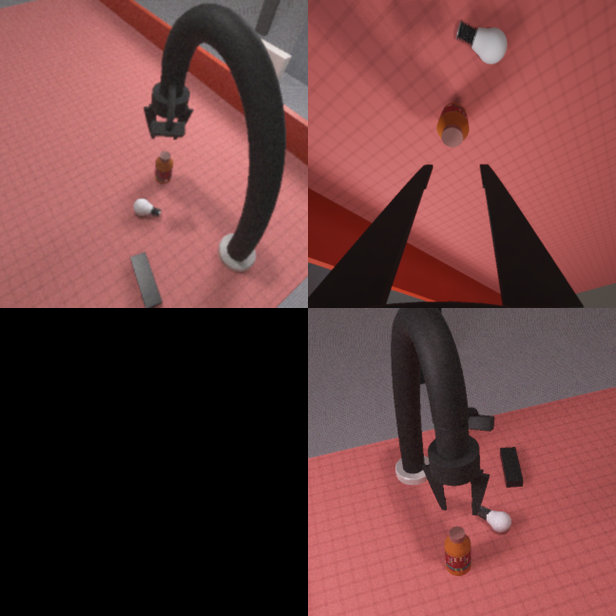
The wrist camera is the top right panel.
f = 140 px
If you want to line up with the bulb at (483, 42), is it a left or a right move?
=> right
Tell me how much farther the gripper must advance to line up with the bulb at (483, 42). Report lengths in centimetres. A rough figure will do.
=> 13 cm
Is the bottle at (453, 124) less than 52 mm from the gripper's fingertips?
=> no
